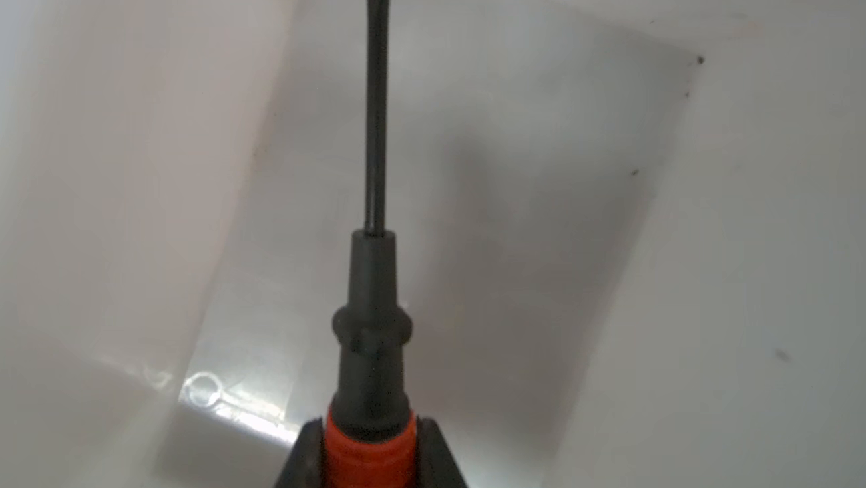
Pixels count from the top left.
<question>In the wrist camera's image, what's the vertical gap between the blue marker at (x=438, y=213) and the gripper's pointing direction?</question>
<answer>I can't see the blue marker here.</answer>
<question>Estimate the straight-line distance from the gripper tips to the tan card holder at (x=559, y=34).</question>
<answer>I don't see the tan card holder anywhere in the frame.</answer>
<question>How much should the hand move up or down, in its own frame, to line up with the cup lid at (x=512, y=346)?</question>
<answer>I can't spot any cup lid.</answer>
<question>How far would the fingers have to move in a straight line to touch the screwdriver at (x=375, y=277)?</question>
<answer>It measures 3.8 cm.</answer>
